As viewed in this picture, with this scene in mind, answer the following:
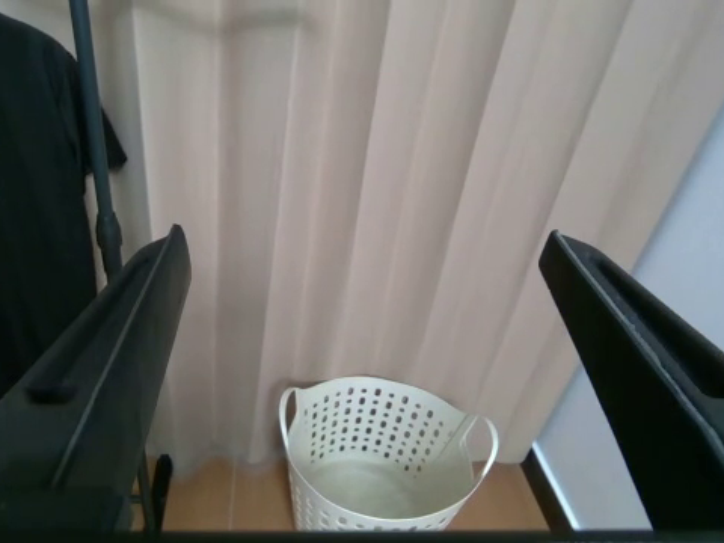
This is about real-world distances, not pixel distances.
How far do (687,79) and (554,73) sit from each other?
26.6 cm

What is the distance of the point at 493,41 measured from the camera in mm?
804

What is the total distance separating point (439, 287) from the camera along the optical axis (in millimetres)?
1103

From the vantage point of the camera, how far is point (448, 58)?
0.81 meters

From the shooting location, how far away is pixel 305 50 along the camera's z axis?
2.521 ft

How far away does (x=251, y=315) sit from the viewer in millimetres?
1078

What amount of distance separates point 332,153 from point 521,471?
113.5cm

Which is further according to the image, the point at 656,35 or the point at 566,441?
the point at 566,441

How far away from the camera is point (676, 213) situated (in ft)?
3.45

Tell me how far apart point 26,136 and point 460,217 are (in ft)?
2.54

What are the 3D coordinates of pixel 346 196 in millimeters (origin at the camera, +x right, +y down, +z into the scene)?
(-33, -145, 940)

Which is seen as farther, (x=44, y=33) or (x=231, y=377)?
(x=231, y=377)

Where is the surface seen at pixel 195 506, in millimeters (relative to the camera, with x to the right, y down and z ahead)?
(-435, 611, 1238)

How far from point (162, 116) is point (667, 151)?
0.95m

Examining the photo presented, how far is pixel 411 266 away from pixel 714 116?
636 millimetres

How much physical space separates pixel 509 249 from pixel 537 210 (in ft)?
0.33

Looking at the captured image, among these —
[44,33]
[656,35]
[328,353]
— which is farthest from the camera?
[328,353]

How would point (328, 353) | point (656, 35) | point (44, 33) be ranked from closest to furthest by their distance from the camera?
1. point (44, 33)
2. point (656, 35)
3. point (328, 353)

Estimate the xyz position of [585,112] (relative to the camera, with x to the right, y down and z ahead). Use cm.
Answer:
(40.1, -28.8, 90.0)

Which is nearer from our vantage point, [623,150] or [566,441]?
[623,150]

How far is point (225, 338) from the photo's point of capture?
1149 mm

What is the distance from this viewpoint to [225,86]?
2.616 feet

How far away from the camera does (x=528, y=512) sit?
53.32 inches
